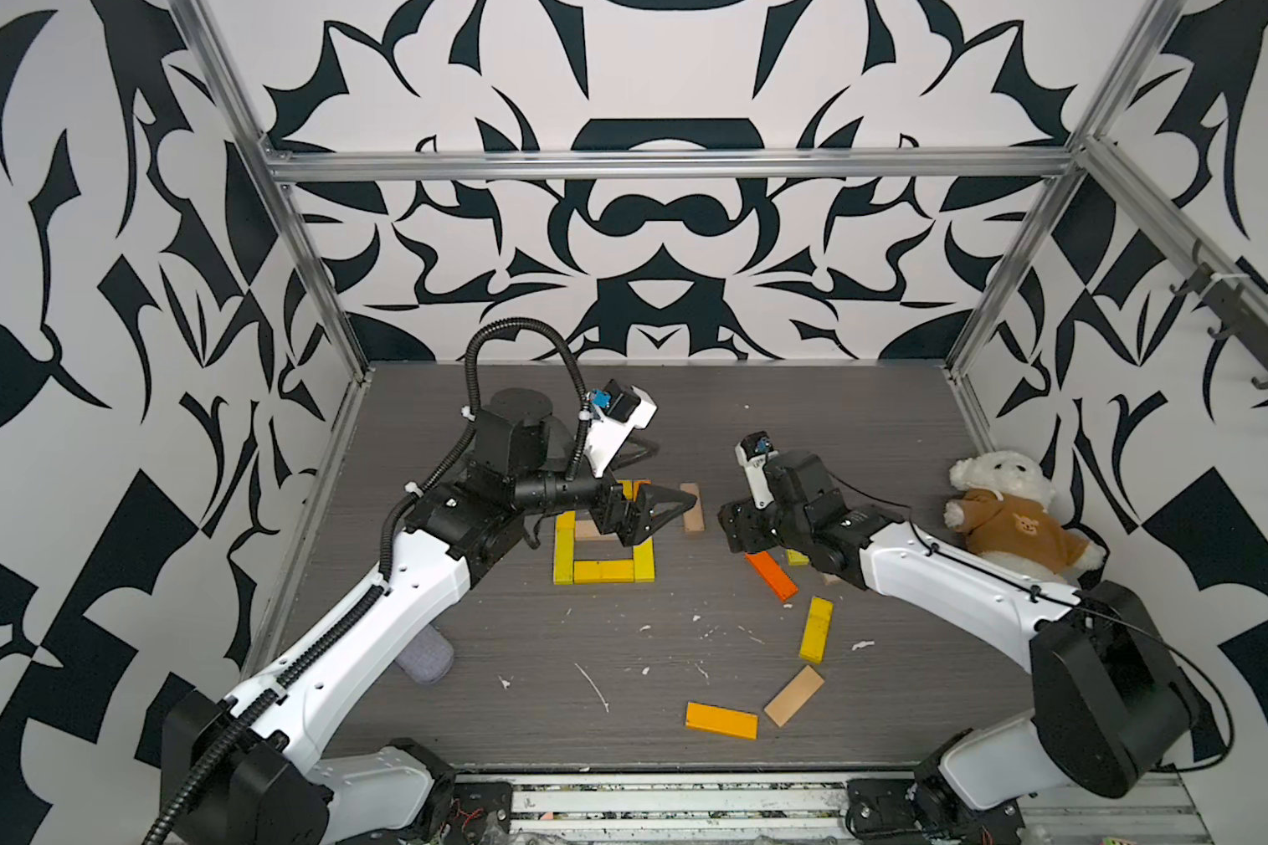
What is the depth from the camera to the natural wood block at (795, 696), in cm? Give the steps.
Actual size ≈ 8.9 cm
Edge pixels: (772, 719), (818, 673)
Size in the image = sqrt((818 - 772)^2 + (719 - 673)^2) = 65 px
Focal length ≈ 630 px
Depth = focal length * actual size / size in the image = 630 * 8.9 / 65 = 86.3 cm
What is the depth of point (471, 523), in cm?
53.7
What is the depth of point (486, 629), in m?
0.906
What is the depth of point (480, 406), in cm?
55.8
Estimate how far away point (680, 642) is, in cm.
89.9
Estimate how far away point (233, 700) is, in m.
0.417
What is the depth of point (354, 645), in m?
0.453
